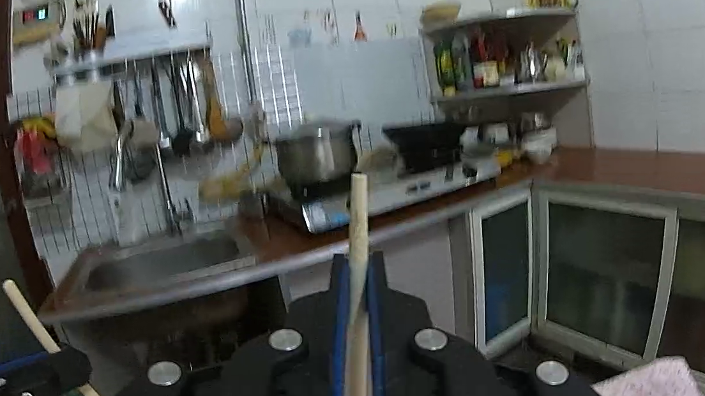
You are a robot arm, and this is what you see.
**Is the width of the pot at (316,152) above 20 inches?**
no

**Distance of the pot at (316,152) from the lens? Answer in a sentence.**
Along the camera's viewing axis, the pot at (316,152) is 44.4 inches out.

